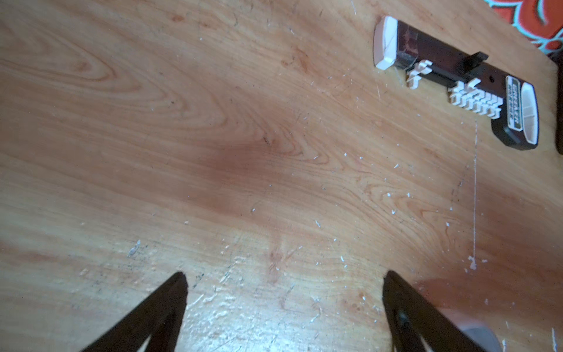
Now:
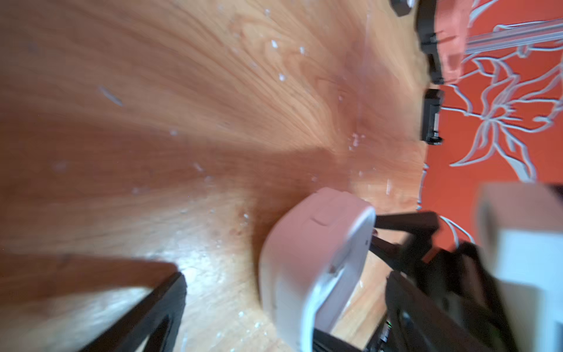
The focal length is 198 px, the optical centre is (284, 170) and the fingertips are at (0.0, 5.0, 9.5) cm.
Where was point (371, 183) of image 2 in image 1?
[511, 320]
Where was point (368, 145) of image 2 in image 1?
[494, 272]
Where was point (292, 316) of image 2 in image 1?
out of view
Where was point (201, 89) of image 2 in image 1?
[348, 220]
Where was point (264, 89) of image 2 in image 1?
[381, 219]
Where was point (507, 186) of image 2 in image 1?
out of view
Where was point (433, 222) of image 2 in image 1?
out of view
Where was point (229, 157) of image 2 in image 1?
[357, 256]
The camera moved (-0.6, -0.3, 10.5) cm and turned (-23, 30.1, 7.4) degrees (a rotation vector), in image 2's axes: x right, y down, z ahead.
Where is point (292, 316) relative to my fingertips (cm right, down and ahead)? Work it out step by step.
In image 1: out of view, so can't triangulate
Depth by eye ≈ 11.2 cm
Right of the camera ≈ 0.4 cm
Down from the camera ≈ 7.8 cm
From the fingertips = (right, down, depth) - fingertips = (0.4, 7.8, 11.2) - (0.0, 5.0, 9.5) = (0.4, 2.8, 1.7) cm
Between the fingers? no
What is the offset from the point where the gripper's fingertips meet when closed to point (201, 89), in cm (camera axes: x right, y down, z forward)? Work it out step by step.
In image 1: (348, 220)
Lens distortion: small, but non-square pixels can throw off triangulation
Depth by eye ≈ 8.9 cm
Right of the camera ≈ -3.8 cm
Down from the camera ≈ -3.4 cm
From the fingertips = (right, down, depth) - fingertips = (-3.8, -3.4, 8.9) - (0.0, 5.0, 9.5) = (-3.8, -8.4, -0.6) cm
Between the fingers? no
